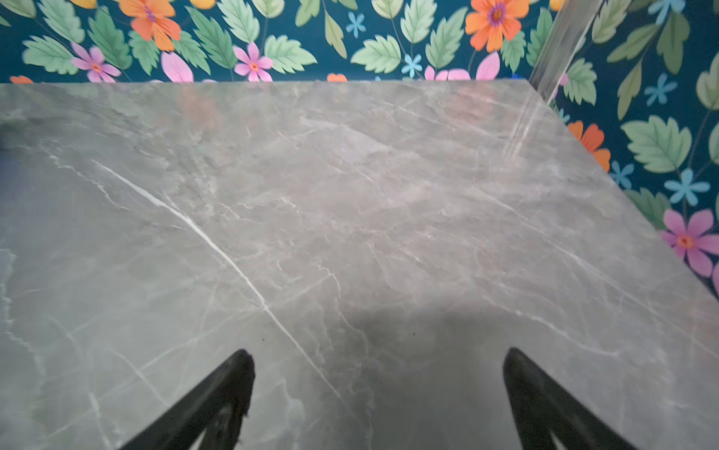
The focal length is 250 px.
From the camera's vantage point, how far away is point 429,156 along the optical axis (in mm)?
275

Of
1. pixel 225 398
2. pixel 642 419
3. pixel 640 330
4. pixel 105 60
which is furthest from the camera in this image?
pixel 105 60

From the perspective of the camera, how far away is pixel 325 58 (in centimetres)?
38.7

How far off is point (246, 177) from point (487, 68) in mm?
386

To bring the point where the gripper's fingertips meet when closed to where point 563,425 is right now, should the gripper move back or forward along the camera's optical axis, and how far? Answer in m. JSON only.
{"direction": "back", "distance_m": 0.033}

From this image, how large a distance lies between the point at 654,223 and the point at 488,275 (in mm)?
235

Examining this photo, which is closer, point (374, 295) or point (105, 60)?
point (374, 295)

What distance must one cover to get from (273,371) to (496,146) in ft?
0.948

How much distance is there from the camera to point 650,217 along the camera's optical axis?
27.5 cm

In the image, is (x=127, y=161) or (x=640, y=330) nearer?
(x=640, y=330)

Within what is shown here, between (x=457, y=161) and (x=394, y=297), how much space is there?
0.159 m

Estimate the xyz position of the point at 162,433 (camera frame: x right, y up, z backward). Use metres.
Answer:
(-0.051, -0.049, -0.062)

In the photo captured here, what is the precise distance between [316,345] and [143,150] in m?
0.291

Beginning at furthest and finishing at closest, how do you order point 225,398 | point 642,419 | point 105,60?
point 105,60
point 642,419
point 225,398

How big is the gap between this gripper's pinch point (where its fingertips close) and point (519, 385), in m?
0.049

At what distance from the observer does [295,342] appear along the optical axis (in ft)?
0.529

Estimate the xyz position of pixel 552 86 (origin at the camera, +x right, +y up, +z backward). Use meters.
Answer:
(0.287, 0.196, -0.406)

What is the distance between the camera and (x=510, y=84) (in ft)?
1.241

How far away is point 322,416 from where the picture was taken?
0.139 meters

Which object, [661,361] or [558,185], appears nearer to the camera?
[661,361]

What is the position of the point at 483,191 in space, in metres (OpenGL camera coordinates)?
(0.106, 0.023, -0.243)

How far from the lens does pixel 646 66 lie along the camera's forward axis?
27.9 cm

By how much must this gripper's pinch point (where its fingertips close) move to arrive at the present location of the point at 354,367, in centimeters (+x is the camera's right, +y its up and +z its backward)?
(-1.0, -3.5, -5.9)

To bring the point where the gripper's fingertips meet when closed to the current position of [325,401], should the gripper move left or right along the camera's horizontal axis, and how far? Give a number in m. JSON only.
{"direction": "left", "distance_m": 0.026}

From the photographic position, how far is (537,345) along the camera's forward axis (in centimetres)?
16.1

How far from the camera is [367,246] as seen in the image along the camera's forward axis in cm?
20.5

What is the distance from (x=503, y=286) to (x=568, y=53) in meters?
0.388
